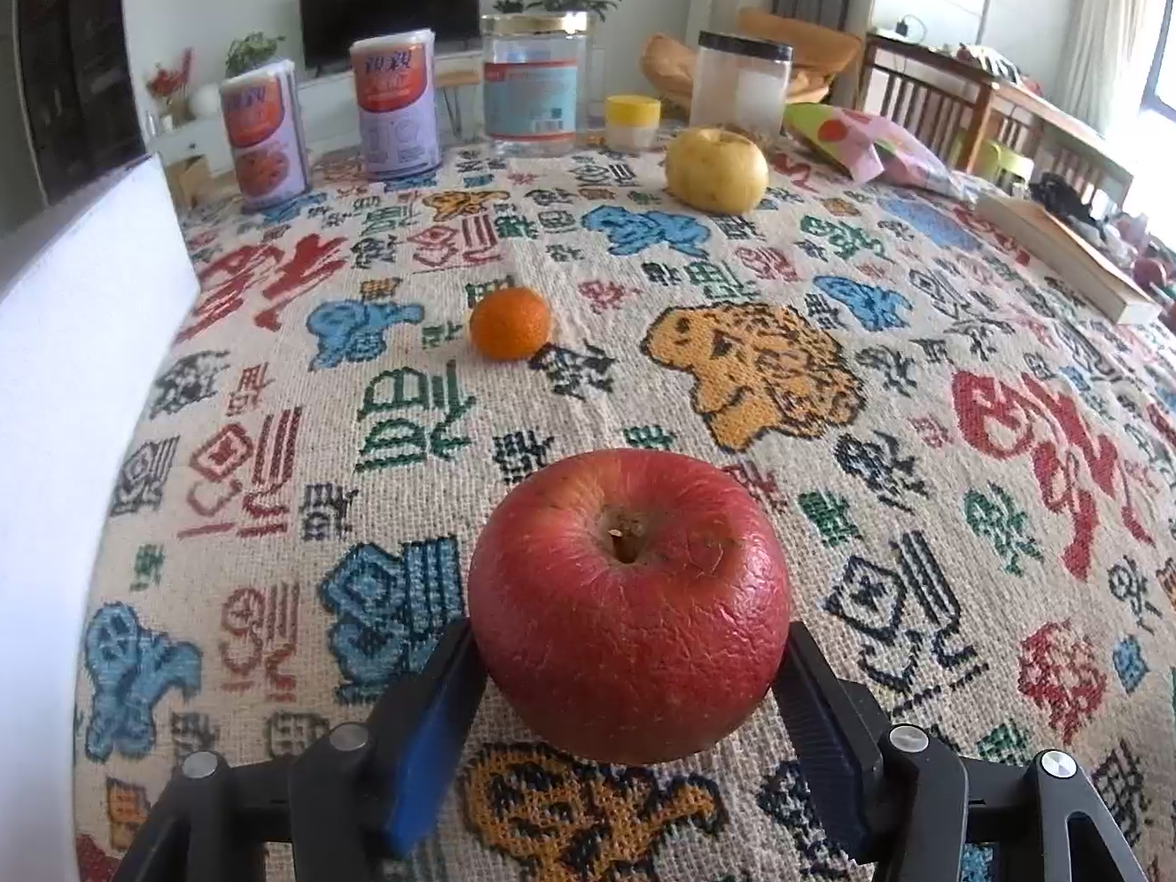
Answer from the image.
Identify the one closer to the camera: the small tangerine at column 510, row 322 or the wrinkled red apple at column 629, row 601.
The wrinkled red apple.

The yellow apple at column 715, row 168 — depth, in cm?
~28.7 cm.

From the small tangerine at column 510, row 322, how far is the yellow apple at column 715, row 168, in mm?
~188 mm.

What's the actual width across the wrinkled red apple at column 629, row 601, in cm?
~5.8 cm.

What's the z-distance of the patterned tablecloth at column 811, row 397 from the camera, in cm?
~20.5 cm.

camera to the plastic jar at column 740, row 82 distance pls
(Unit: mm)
~357 mm.

